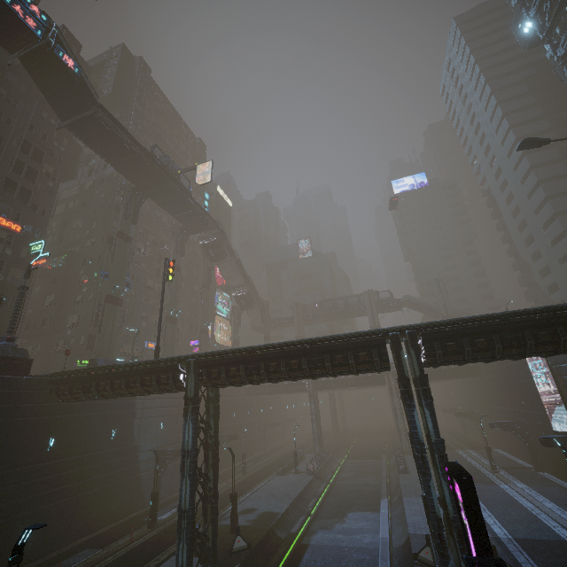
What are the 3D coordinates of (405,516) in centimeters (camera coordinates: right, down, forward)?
(964, 1841, 2244)

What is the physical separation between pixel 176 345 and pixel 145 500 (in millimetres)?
28241

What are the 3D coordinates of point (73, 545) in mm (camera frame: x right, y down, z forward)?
(-15832, 19782, 21422)

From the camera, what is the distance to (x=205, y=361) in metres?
18.5

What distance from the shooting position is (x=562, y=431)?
83.2ft

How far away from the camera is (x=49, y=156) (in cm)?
3741

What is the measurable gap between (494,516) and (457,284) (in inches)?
2379

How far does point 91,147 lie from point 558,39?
57.0m

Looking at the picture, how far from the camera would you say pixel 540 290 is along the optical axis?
48.7 m

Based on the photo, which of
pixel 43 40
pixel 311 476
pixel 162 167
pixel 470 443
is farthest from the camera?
pixel 470 443

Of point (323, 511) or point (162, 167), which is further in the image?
point (162, 167)

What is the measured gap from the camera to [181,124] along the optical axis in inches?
2805

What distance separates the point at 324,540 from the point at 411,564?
7391 millimetres

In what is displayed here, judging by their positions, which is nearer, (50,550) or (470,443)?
(50,550)

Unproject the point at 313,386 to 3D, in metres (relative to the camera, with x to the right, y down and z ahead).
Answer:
(5.24, 18.21, 50.03)

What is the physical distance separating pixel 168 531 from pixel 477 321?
27.4m

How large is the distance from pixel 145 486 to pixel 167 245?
136 feet

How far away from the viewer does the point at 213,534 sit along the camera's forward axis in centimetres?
1777

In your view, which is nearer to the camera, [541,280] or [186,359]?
[186,359]

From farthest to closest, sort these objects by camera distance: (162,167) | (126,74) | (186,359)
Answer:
(126,74) → (162,167) → (186,359)

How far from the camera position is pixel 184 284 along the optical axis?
6034 centimetres

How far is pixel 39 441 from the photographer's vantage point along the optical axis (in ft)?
69.3

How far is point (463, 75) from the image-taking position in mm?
61125
